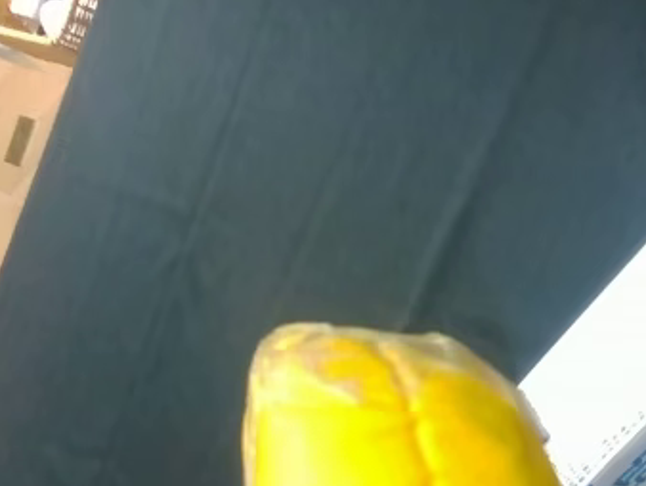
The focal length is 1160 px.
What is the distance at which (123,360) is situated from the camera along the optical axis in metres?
0.635

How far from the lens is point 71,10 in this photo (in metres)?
1.238

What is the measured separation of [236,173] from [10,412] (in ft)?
0.742

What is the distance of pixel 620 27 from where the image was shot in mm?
439

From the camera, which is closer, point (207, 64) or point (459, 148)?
point (459, 148)

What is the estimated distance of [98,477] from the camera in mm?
619

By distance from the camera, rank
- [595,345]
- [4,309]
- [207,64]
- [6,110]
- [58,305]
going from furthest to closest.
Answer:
[6,110]
[4,309]
[58,305]
[207,64]
[595,345]

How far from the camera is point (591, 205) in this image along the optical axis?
1.388 ft

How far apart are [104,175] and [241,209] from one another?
15.4cm

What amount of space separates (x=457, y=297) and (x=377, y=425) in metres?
0.363

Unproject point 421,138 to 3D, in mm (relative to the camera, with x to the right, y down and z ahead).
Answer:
(43, -45, 505)

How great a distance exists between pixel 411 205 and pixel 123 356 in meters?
0.216

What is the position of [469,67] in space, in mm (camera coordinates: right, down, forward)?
(62, -75, 496)

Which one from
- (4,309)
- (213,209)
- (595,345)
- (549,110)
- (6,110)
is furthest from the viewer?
(6,110)

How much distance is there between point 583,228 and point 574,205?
0.011 m

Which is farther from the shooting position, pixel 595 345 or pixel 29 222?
pixel 29 222

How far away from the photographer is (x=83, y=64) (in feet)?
2.565

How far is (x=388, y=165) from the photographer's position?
0.516 meters

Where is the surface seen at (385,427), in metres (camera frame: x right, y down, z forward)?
(0.005, 0.016, 0.100)

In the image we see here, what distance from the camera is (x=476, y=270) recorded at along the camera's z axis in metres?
0.457

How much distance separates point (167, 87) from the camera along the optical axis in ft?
2.260

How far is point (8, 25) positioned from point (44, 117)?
1.055 metres

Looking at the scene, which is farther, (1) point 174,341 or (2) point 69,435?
(2) point 69,435
